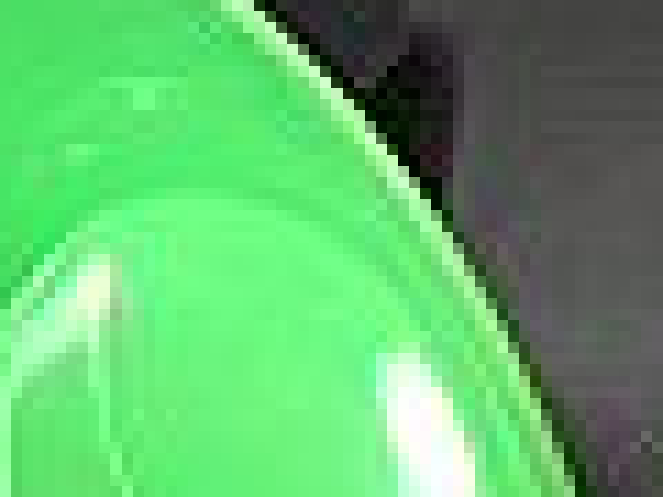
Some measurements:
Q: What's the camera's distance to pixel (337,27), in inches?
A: About 19 in from the camera.
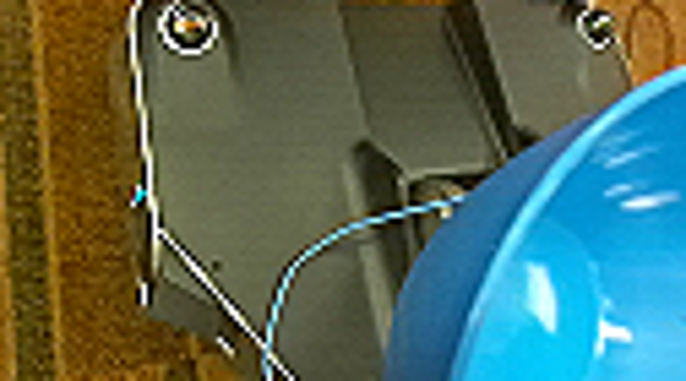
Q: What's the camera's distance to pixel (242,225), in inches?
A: About 17 in from the camera.
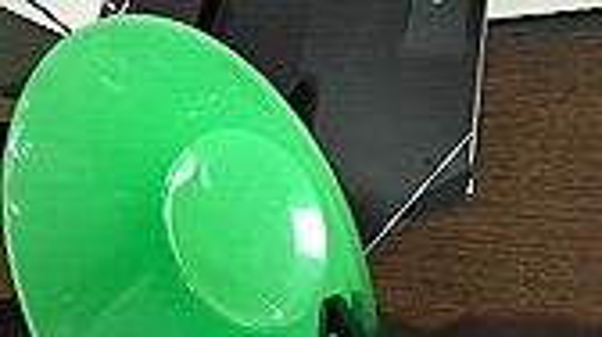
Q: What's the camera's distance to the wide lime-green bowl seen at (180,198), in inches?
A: About 7 in from the camera.
